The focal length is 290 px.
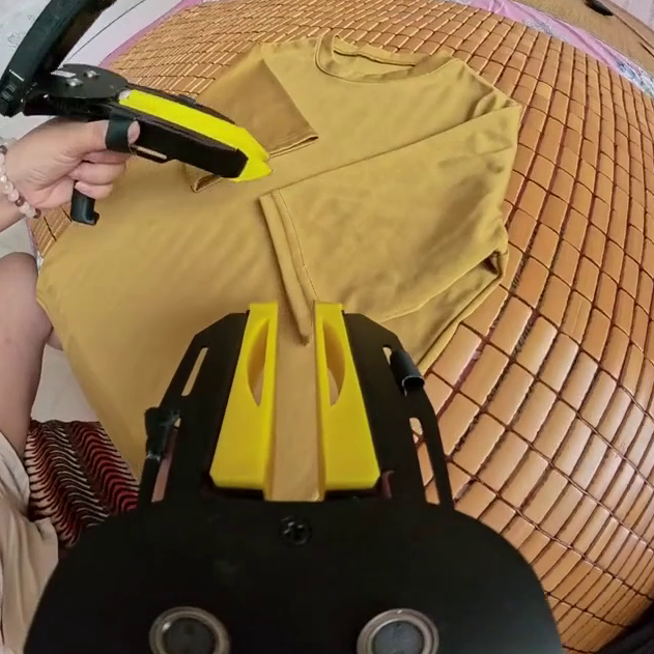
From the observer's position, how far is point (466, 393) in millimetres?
169

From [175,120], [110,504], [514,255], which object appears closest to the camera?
[175,120]

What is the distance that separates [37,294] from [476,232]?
509 mm

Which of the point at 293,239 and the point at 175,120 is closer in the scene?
the point at 175,120

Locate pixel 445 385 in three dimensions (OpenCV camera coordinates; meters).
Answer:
(0.073, 0.036, 0.172)

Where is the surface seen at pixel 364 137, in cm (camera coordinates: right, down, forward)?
(3.7, -17.0, 22.7)

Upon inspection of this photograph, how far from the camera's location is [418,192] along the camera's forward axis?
0.204 meters

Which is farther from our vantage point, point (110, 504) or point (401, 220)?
point (110, 504)

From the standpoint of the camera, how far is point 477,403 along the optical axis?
0.544ft

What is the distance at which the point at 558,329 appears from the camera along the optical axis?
6.45 inches

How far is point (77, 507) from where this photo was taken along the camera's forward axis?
23.6 centimetres

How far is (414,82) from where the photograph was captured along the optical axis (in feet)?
0.769

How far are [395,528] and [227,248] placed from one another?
0.730ft

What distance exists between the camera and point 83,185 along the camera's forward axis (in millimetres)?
144

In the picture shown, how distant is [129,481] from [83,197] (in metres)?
0.399

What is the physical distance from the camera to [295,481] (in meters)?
0.172

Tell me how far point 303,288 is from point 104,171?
166mm

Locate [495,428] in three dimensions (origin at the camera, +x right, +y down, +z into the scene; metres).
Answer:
(0.106, 0.064, 0.160)

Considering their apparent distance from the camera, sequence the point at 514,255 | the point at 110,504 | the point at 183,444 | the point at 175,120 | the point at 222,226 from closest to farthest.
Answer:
the point at 183,444, the point at 175,120, the point at 514,255, the point at 222,226, the point at 110,504

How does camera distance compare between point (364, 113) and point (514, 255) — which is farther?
point (364, 113)

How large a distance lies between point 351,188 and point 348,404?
0.190m

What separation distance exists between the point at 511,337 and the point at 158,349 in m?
0.261

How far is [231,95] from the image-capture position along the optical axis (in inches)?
10.94
